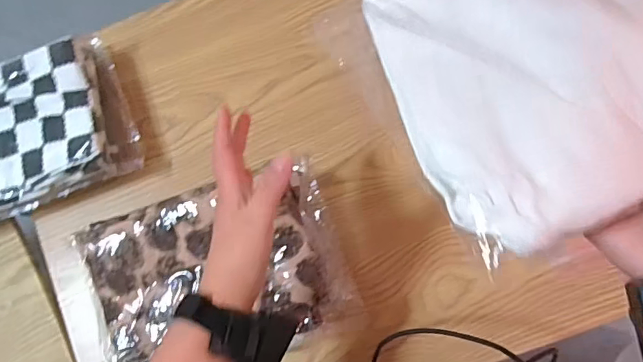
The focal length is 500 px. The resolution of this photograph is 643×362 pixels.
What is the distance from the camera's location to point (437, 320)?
0.604 meters

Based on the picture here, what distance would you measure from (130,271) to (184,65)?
0.294m

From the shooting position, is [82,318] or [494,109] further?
[82,318]

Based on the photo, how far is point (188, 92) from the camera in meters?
0.676

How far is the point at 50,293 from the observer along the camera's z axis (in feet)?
2.061

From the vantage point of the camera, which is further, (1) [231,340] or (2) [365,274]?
(2) [365,274]

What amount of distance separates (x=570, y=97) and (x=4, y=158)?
588mm

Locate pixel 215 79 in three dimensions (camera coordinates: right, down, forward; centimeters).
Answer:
(-14.4, -13.2, 68.0)

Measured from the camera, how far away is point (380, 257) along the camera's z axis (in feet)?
2.081

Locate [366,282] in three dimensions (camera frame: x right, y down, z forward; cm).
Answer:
(5.4, 12.8, 62.8)

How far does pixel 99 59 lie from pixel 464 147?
53.7 centimetres

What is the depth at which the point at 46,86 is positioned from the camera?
60.1 centimetres

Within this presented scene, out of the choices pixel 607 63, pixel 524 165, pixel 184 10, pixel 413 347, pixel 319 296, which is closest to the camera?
pixel 524 165

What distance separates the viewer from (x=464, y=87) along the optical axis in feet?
1.153

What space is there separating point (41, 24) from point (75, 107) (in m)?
1.408

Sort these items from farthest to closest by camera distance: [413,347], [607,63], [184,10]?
[184,10] > [413,347] > [607,63]

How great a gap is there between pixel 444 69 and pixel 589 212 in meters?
0.128

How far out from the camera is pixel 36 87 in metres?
0.597

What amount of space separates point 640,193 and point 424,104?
0.456 ft

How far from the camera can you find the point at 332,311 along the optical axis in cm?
56.9

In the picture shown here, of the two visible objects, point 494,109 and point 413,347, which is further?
point 413,347

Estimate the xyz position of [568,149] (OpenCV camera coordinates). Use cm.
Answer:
(14.7, -1.7, 32.5)

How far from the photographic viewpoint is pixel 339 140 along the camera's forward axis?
2.177 ft
